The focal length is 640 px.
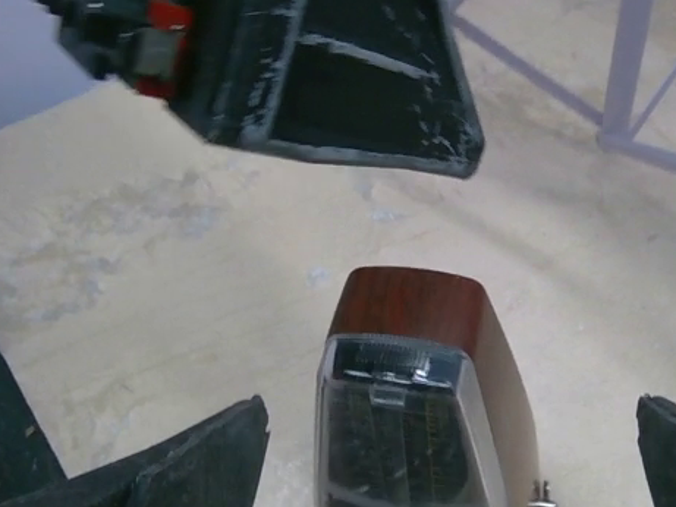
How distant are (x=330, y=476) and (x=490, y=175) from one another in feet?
1.115

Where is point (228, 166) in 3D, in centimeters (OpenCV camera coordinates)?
(-8.5, -7.0, 53.6)

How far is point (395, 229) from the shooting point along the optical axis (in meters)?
0.459

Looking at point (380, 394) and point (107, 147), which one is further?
point (107, 147)

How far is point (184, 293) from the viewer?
1.480ft

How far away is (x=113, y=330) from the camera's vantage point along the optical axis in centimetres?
44.1

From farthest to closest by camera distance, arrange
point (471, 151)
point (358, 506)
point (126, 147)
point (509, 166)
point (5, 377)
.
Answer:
point (126, 147) → point (509, 166) → point (5, 377) → point (358, 506) → point (471, 151)

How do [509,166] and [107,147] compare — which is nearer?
[509,166]

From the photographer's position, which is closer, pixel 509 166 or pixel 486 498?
pixel 486 498

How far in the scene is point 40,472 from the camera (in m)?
0.382

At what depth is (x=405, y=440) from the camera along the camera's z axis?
0.168m

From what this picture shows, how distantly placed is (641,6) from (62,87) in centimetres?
52.4

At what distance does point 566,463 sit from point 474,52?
1.354 feet

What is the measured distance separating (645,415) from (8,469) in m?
0.364

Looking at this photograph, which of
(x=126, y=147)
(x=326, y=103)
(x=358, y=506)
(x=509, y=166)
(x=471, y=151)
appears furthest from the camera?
(x=126, y=147)

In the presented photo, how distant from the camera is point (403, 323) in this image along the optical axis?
0.534 feet

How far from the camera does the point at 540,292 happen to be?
0.398m

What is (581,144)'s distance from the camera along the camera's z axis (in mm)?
487

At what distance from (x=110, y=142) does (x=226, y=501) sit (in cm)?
50.9

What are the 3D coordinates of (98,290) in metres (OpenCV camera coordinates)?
(-0.158, 0.025, 0.468)

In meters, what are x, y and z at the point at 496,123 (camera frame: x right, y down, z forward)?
(0.133, -0.109, 0.521)

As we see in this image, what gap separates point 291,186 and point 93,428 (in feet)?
0.706

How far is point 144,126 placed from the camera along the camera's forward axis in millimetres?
592
